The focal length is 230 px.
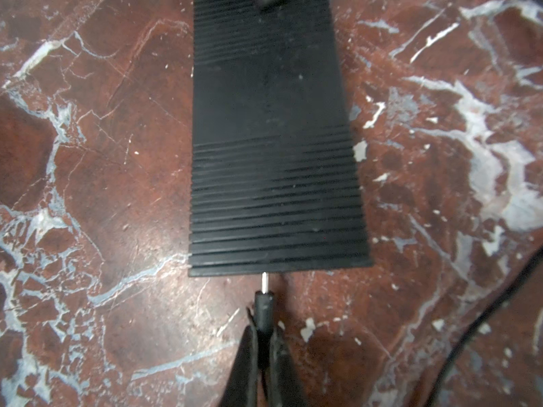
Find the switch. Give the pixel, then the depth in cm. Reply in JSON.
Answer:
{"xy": [274, 141], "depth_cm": 9.3}

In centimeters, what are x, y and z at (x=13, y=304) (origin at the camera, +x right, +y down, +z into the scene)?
(-13.8, 5.0, 11.5)

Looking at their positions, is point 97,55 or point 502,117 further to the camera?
point 97,55

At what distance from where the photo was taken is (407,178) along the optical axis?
111mm

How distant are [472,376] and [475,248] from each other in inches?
1.83

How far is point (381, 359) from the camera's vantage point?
0.095m

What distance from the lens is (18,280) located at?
4.65 inches

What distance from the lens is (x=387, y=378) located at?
3.68 inches

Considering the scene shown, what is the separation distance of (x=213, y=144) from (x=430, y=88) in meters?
0.112

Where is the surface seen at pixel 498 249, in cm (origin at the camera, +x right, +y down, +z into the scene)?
(9.5, 1.8, 10.1)

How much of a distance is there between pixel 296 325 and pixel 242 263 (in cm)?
4.1

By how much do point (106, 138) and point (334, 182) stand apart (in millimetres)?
135

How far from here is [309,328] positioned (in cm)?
10.0

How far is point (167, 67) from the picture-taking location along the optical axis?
141 mm

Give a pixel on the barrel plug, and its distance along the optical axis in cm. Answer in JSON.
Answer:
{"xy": [263, 306], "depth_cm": 9.0}

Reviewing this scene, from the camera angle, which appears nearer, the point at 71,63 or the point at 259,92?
the point at 259,92

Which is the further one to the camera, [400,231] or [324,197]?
[400,231]

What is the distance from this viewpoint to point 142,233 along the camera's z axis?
0.385 ft

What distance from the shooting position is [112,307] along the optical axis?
11.0 cm
